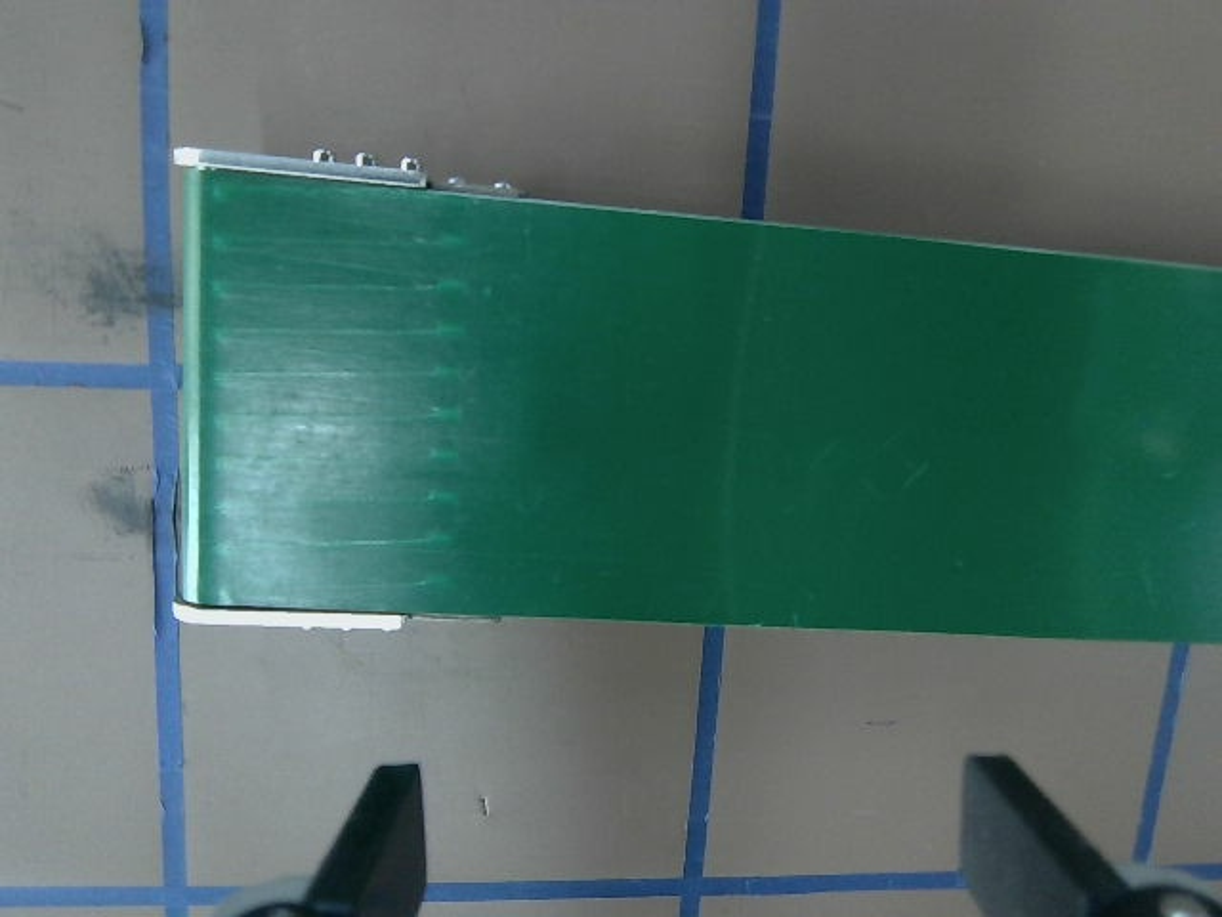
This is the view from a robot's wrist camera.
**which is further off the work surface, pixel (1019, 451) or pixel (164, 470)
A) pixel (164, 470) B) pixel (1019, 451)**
B

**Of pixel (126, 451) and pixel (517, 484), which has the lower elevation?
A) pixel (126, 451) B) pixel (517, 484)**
A

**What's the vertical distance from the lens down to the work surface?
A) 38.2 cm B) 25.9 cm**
A

